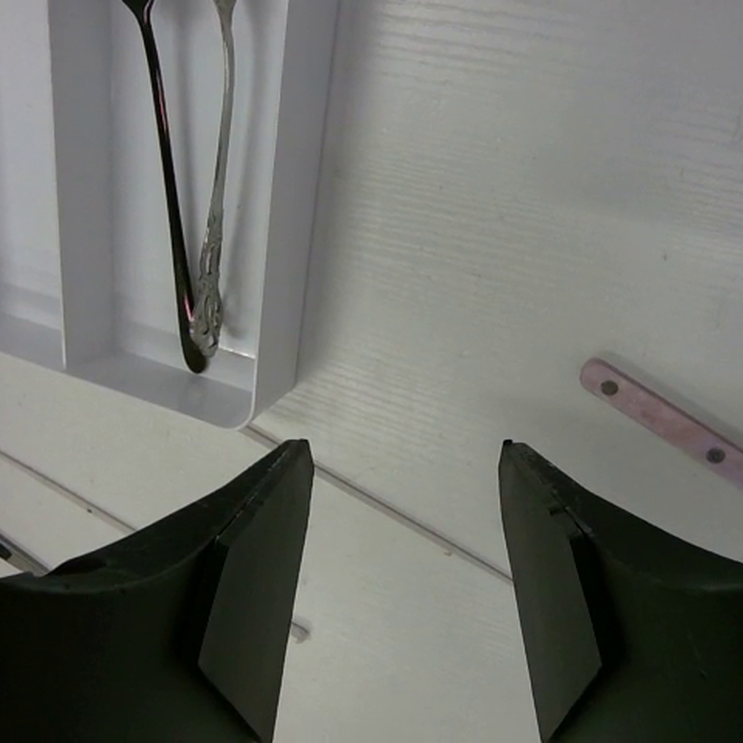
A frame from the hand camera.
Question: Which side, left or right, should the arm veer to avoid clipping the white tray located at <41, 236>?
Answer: right

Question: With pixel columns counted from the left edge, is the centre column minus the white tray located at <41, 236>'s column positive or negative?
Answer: positive

